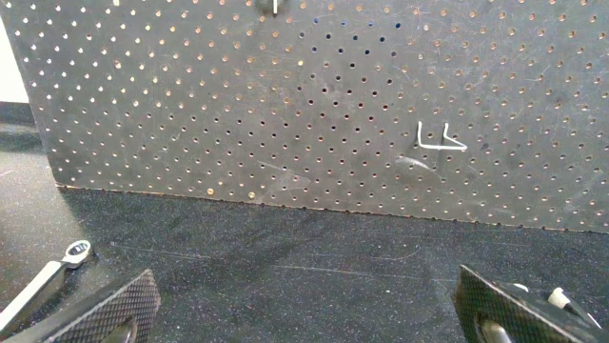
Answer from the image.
hey, in this photo is the pegboard at (x=210, y=99) on the left or right side of the wrench at (x=79, y=251)?
right
quick one: in the image, would the wrench at (x=79, y=251) go down or up to get to the pegboard at (x=210, y=99)?
up
